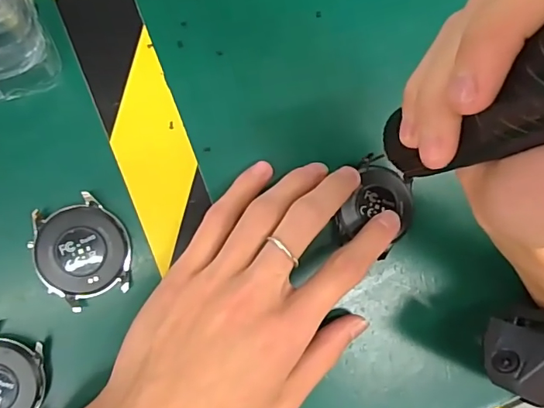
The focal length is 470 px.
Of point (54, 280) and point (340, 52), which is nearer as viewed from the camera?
point (54, 280)

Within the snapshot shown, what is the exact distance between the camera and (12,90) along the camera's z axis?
0.776ft

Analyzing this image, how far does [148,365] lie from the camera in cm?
21.2

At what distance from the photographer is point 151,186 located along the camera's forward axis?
0.812 ft

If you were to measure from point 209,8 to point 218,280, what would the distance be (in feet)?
0.492

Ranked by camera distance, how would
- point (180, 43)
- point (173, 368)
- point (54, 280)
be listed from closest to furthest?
point (173, 368) → point (54, 280) → point (180, 43)

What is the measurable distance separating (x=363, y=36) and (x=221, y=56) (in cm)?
8.6

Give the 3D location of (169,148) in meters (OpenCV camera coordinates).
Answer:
(-0.055, -0.030, 0.251)

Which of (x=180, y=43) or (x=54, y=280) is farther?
(x=180, y=43)

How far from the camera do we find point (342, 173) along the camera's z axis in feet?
0.821

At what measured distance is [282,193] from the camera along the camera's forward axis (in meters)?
0.231

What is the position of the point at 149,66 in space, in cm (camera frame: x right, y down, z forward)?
(-6.5, -7.3, 25.3)

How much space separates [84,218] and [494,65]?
0.191m

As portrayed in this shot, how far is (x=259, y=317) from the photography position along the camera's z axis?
205 millimetres

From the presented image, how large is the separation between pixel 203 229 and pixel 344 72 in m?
0.126

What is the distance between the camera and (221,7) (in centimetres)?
26.3

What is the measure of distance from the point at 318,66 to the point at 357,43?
2.8 centimetres

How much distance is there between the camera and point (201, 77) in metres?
0.259

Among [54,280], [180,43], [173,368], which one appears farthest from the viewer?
[180,43]

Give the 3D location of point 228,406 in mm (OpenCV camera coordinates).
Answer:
(-19, 89, 205)

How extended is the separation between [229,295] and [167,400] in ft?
0.172

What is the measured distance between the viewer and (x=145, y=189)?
0.247m
